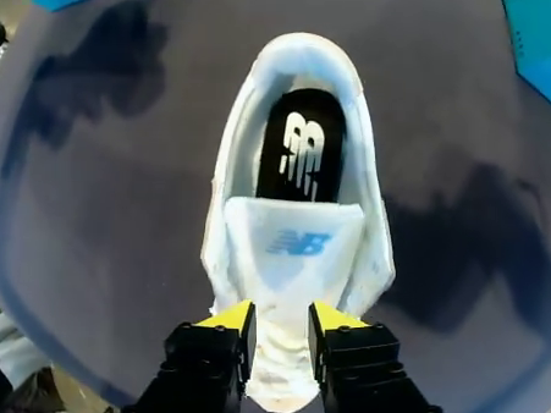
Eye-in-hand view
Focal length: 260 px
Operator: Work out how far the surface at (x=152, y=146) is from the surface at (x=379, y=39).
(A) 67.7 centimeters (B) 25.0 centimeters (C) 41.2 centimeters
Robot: (B) 25.0 centimeters
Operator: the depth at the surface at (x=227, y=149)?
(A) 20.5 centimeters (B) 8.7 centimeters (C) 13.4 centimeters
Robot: (C) 13.4 centimeters
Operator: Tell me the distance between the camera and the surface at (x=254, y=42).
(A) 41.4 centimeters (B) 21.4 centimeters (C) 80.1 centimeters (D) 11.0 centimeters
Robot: (B) 21.4 centimeters
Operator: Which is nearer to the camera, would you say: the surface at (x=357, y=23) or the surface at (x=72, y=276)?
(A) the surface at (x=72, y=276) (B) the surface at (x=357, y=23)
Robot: (B) the surface at (x=357, y=23)
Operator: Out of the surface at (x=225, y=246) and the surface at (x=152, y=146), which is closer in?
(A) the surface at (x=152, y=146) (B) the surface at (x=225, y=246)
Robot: (B) the surface at (x=225, y=246)
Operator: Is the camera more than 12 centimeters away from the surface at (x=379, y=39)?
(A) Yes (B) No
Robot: (A) Yes
